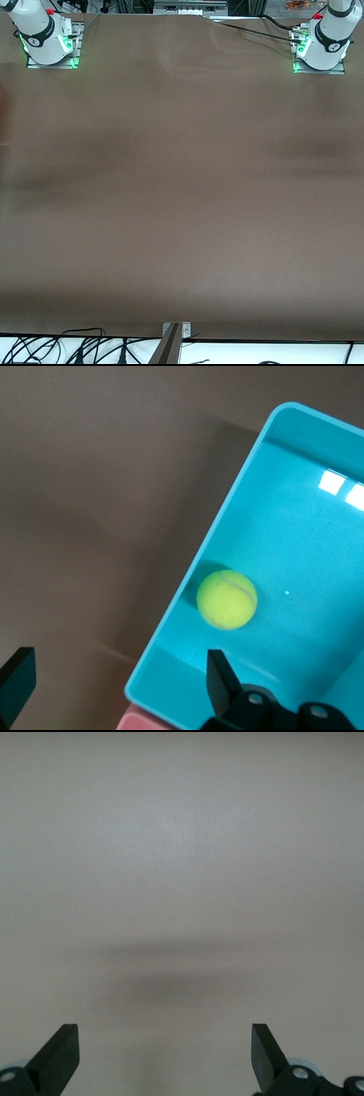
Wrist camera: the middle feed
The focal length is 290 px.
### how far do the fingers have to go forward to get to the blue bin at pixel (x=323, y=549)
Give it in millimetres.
162 mm.

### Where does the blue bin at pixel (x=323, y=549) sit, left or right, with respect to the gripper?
Right.

